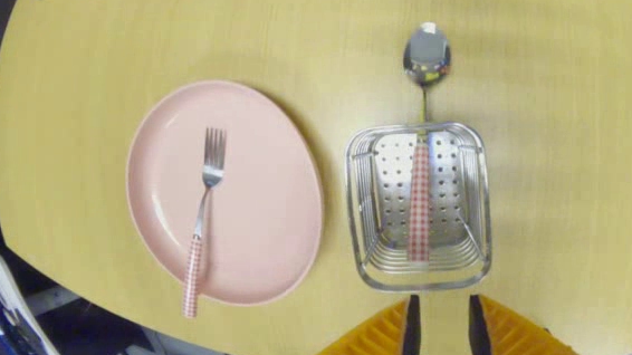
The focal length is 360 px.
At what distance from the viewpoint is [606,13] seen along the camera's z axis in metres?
0.207

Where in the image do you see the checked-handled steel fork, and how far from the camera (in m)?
(204,205), 0.338 m

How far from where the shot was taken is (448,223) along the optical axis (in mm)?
268

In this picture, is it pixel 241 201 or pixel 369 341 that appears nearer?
pixel 369 341

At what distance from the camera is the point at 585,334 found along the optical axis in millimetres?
248

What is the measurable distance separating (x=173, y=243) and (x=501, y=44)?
37.8 centimetres

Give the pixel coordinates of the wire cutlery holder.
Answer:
(418, 205)

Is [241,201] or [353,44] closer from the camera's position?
[353,44]

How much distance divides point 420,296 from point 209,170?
228mm

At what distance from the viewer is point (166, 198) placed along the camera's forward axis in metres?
0.349

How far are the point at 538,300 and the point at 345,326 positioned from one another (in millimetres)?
180

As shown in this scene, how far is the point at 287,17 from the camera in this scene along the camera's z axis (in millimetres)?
300

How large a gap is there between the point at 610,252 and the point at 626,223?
0.114 feet

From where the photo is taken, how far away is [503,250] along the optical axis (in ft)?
0.868

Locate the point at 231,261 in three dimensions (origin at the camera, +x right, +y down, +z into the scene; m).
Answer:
(-0.088, 0.092, 0.337)

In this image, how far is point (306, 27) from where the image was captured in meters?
0.295

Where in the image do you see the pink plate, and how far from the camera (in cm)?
(269,228), 31.9 cm

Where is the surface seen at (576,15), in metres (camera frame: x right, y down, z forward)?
(0.212, -0.164, 0.218)

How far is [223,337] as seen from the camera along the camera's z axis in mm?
362
